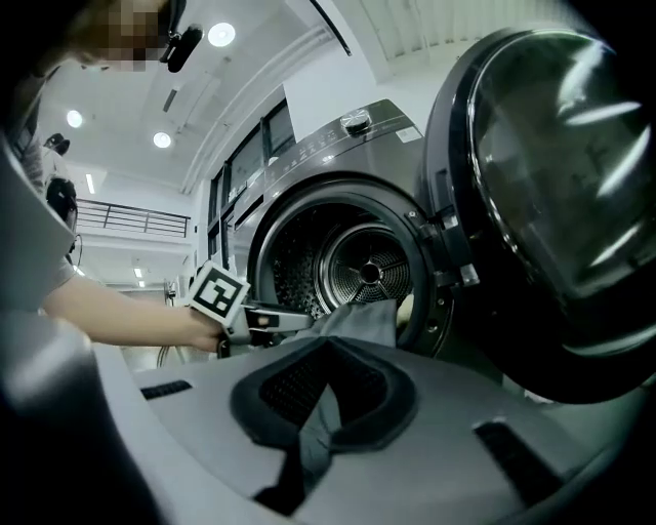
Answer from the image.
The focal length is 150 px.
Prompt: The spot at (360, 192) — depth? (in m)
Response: About 0.276 m.

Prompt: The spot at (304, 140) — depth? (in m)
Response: About 0.334 m.

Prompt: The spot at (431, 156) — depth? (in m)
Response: About 0.151 m.

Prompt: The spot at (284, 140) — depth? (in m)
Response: About 2.391 m.

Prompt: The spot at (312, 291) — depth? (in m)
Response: About 0.739 m.

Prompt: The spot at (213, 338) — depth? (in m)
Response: About 0.183 m.

